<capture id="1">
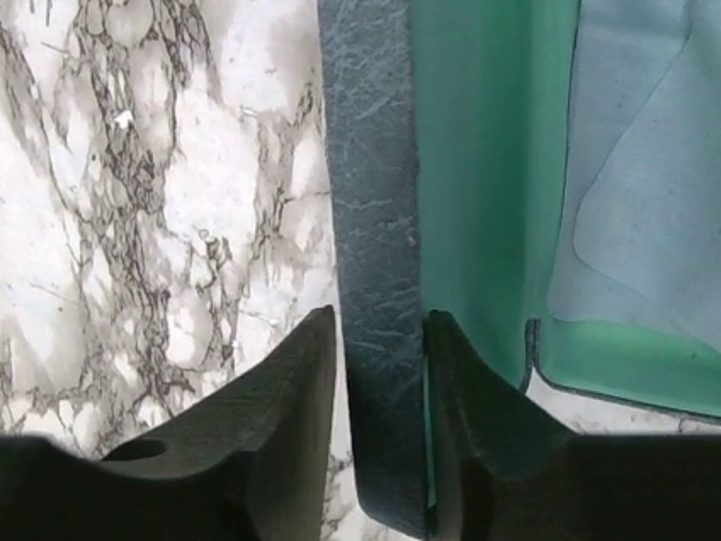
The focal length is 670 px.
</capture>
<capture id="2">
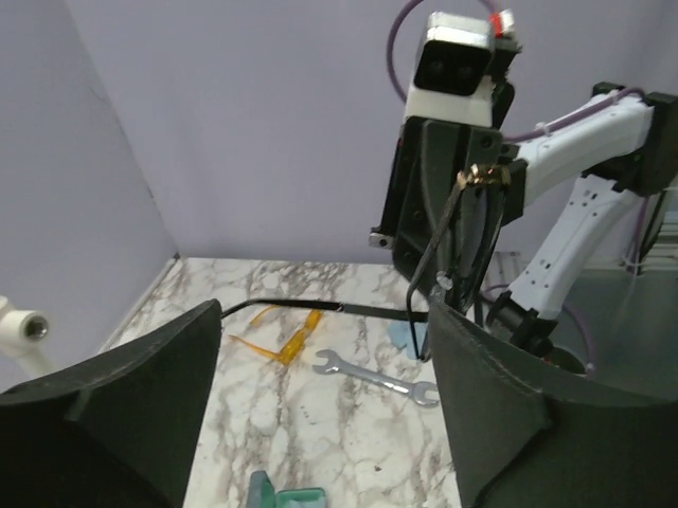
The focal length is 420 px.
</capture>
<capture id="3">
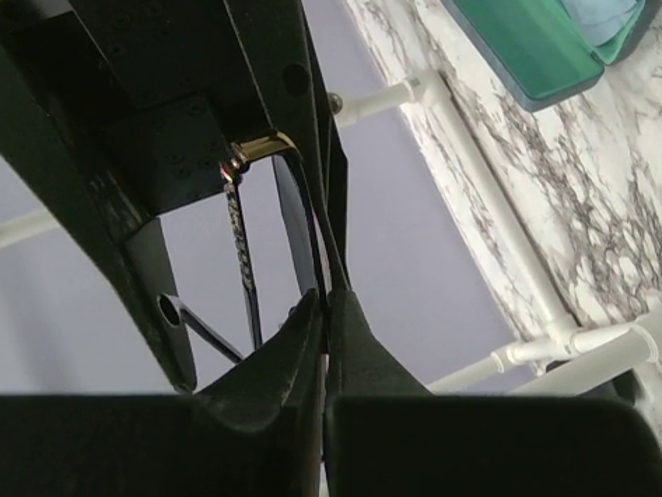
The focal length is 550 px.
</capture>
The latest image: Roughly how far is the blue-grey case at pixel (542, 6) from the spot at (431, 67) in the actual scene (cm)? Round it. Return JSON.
{"result_cm": 29}
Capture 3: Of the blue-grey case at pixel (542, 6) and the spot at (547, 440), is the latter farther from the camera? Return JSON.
{"result": false}
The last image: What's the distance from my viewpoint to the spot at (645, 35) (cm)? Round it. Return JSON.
{"result_cm": 36}
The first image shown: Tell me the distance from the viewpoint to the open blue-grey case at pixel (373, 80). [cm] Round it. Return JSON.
{"result_cm": 10}
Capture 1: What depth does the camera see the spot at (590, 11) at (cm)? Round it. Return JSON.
{"result_cm": 15}
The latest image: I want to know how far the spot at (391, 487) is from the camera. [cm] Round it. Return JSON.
{"result_cm": 3}
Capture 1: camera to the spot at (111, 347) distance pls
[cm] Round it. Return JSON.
{"result_cm": 30}
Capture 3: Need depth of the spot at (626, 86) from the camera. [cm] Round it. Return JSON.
{"result_cm": 40}
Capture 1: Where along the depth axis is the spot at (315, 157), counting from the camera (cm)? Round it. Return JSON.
{"result_cm": 21}
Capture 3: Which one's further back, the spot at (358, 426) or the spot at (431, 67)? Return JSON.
{"result": "spot at (431, 67)"}
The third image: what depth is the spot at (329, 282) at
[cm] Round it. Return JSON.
{"result_cm": 16}
